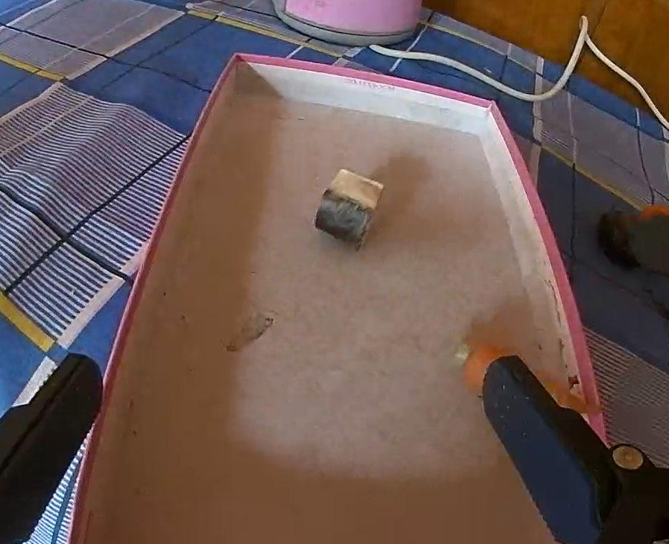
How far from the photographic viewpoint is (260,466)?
0.501 feet

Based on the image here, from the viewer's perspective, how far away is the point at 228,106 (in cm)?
26.3

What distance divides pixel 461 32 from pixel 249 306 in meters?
0.402

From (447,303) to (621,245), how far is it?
0.146m

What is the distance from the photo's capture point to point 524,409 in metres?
0.089

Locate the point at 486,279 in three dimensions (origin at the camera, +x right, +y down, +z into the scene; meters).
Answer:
(0.078, 0.005, 0.227)

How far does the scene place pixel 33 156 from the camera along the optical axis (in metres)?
0.220

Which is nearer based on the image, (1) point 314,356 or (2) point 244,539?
(2) point 244,539

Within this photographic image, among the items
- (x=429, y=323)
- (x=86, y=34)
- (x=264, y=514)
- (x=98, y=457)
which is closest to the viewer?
(x=98, y=457)

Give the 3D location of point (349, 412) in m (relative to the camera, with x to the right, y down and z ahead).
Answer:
(0.006, 0.054, 0.172)

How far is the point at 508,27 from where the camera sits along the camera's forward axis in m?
0.459

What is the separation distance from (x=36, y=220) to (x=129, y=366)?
10.3cm

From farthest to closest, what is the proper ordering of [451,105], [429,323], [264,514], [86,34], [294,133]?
[86,34] > [451,105] > [294,133] > [429,323] > [264,514]

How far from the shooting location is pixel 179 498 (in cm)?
13.8

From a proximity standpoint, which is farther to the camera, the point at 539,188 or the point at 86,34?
the point at 86,34

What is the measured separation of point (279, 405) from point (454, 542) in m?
0.087

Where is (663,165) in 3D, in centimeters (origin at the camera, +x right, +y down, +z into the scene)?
(34.8, -9.8, 37.9)

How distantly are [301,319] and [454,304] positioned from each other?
0.074 meters

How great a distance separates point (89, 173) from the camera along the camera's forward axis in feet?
0.722

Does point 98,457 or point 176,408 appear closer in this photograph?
point 98,457

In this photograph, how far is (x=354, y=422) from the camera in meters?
0.170

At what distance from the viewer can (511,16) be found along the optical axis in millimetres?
448

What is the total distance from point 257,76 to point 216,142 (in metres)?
0.069
